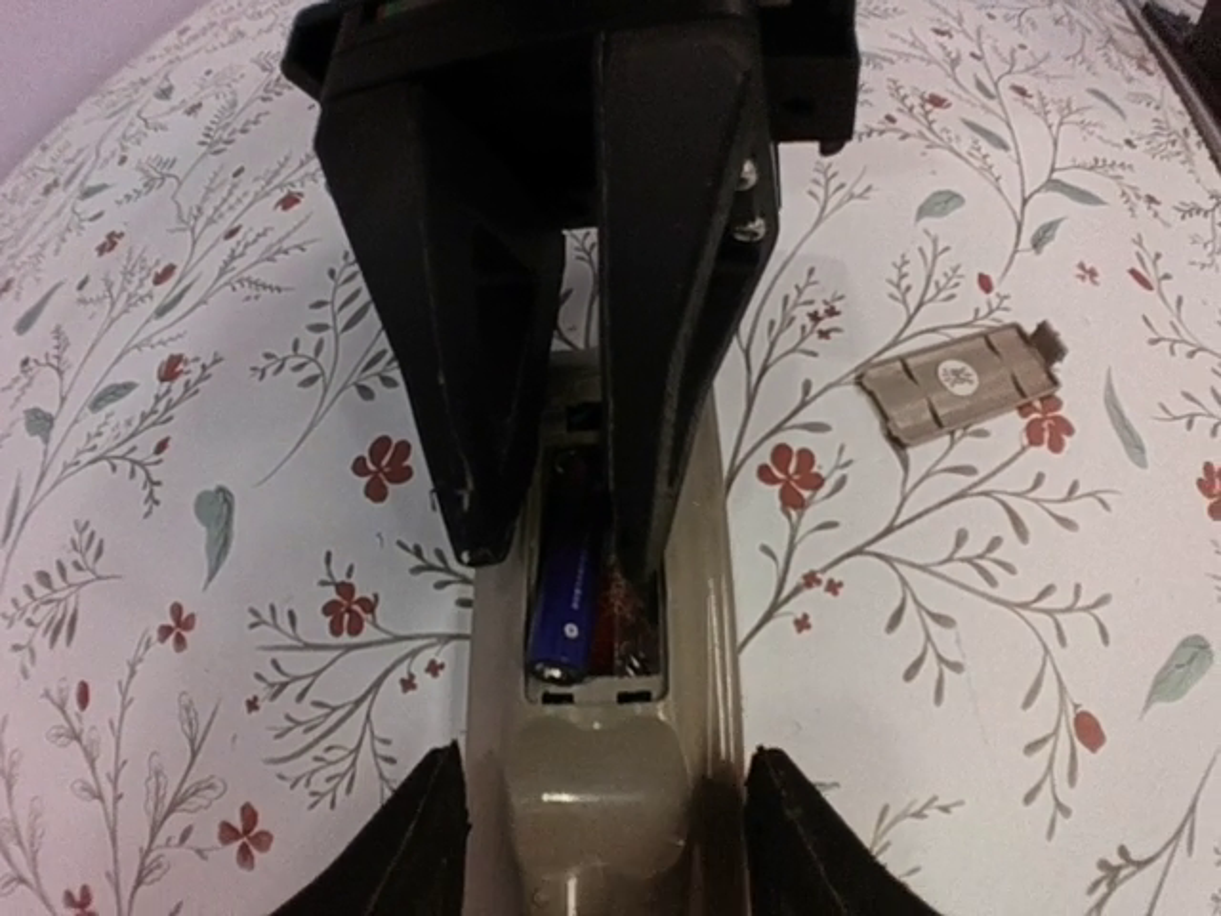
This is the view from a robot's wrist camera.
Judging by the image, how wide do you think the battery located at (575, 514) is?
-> 1.0 centimeters
